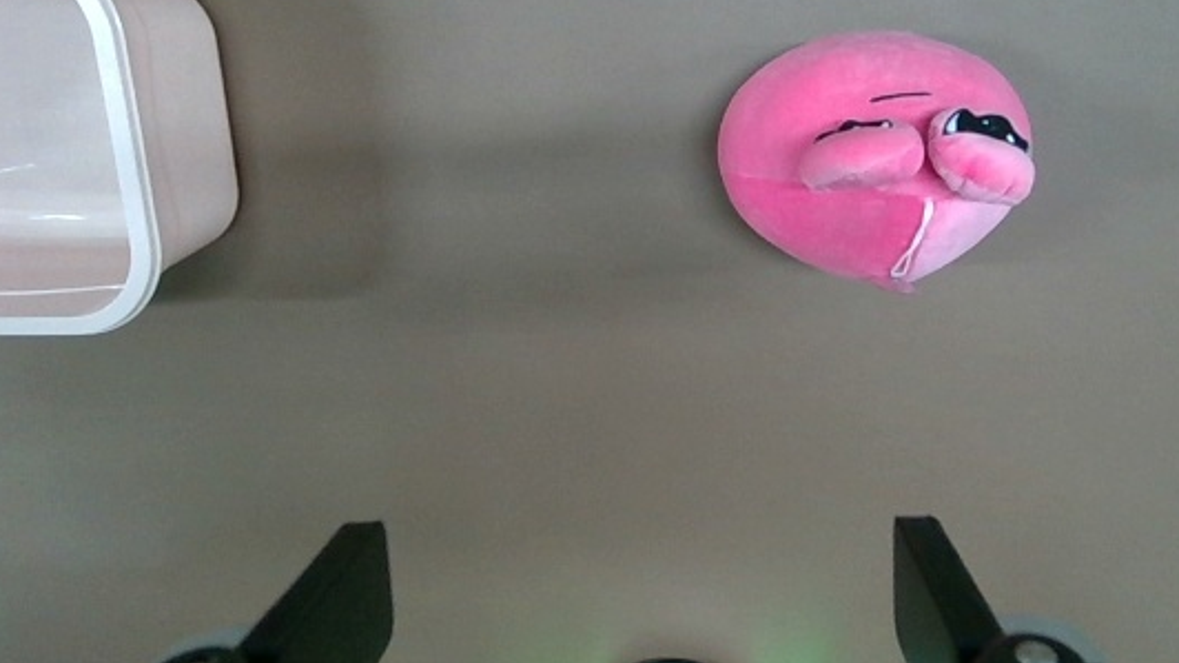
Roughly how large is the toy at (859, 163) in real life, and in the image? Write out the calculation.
Actual span ≈ 16.3 cm
Opposite edges: (774, 244), (974, 56)
Span in the image = √((974 − 774)² + (244 − 56)²) = 274 px
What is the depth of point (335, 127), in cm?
62.4
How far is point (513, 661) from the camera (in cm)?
73.6
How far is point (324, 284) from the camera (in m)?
0.657
